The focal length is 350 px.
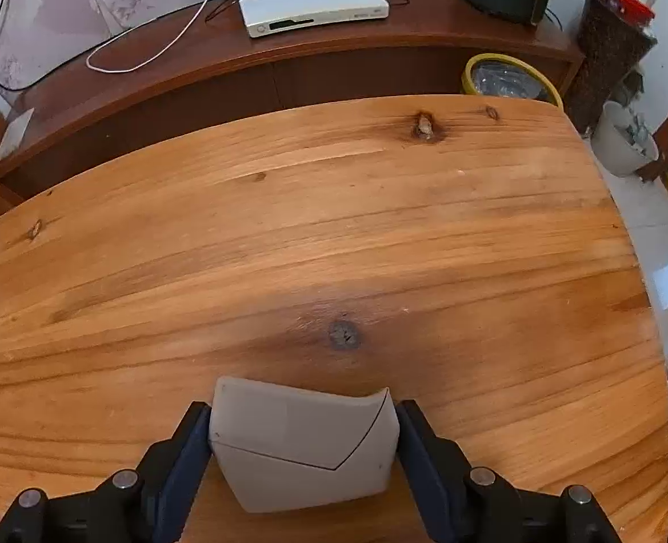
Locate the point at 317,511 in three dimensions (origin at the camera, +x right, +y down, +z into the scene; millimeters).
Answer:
(-5, 88, 108)

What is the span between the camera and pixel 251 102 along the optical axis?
0.77m

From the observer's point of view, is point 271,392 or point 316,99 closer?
point 271,392

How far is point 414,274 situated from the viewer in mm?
141

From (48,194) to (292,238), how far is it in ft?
0.54

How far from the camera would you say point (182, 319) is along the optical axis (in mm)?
136

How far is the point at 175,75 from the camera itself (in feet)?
2.05

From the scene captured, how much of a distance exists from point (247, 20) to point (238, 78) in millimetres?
145

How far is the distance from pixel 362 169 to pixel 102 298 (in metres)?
0.14

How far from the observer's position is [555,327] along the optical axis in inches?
5.23

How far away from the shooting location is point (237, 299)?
0.14 meters

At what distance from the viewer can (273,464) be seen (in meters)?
0.09

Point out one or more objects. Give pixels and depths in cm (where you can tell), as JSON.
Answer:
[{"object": "white set-top box", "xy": [314, 3]}, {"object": "dark sideboard", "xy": [356, 55], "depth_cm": 69.4}]

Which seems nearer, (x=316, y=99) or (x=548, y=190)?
(x=548, y=190)

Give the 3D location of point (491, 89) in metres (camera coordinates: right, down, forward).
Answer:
(0.377, -0.442, 0.703)

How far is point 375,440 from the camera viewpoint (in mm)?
96

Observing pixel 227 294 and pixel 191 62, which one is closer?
pixel 227 294

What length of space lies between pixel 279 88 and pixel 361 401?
2.659 feet
